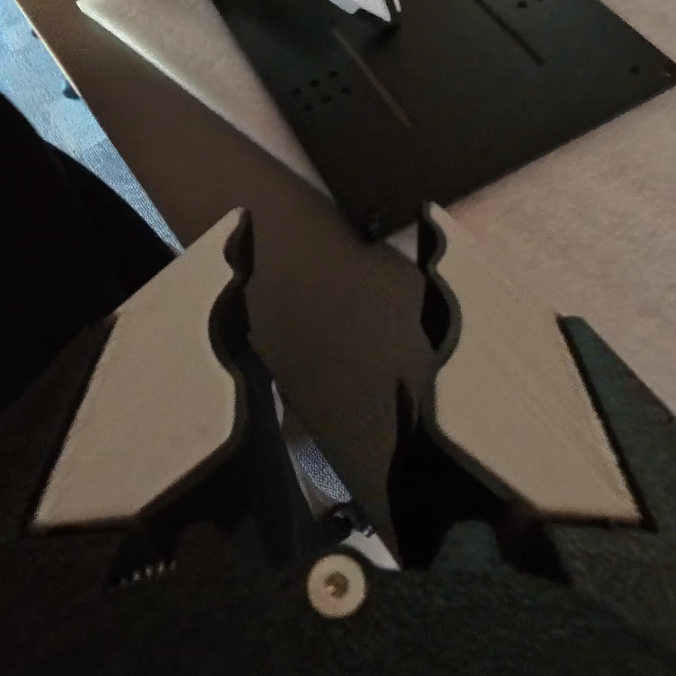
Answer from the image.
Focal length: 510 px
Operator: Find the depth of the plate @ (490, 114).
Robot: 0.17 metres
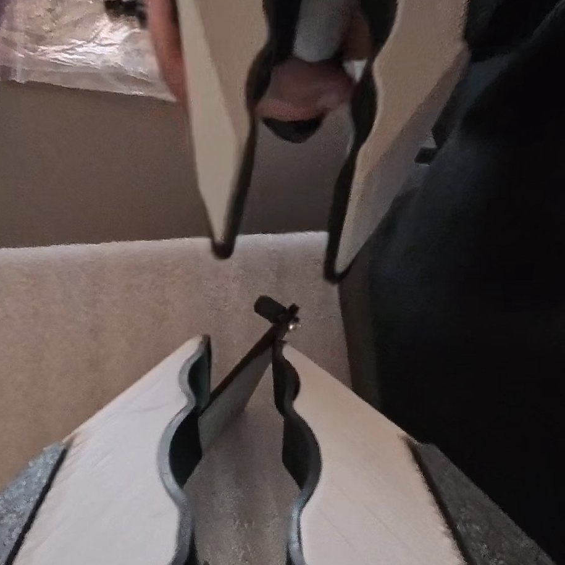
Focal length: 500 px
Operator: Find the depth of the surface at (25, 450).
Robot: 0.23 metres
